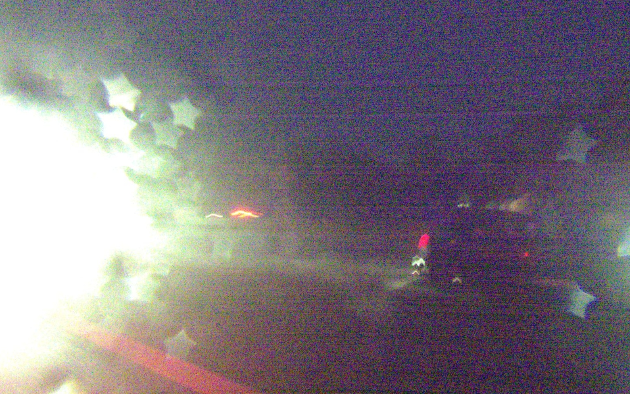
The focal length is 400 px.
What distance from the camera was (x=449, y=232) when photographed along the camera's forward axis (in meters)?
6.69

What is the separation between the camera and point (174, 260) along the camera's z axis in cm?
1087

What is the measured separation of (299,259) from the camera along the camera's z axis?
10.6 meters

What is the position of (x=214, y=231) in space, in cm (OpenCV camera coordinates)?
(-568, 188, 2256)

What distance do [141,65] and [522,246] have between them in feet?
19.1

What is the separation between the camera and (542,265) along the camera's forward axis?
20.0ft

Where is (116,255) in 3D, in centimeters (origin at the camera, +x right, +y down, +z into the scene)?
(-633, 180, 1264)

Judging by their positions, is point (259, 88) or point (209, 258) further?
point (209, 258)

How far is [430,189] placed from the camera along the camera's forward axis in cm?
4698

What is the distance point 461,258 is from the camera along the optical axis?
6.39 meters

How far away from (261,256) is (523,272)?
6.98m

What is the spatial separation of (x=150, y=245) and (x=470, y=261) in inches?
498

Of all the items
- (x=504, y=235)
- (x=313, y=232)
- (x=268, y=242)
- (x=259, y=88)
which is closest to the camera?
(x=259, y=88)

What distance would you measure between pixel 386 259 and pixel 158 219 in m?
22.7

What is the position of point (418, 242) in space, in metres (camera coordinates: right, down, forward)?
(1.74, 0.76, 6.85)

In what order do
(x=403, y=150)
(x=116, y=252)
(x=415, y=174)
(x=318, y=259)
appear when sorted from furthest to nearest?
(x=403, y=150) > (x=415, y=174) > (x=116, y=252) > (x=318, y=259)

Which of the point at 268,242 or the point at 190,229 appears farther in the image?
the point at 190,229

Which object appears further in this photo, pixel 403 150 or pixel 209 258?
pixel 403 150

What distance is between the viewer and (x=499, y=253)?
6036mm

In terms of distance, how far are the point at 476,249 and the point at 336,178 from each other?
222 ft

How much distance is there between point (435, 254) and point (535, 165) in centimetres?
4644

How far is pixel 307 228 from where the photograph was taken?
1869cm

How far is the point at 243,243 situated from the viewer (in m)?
15.7
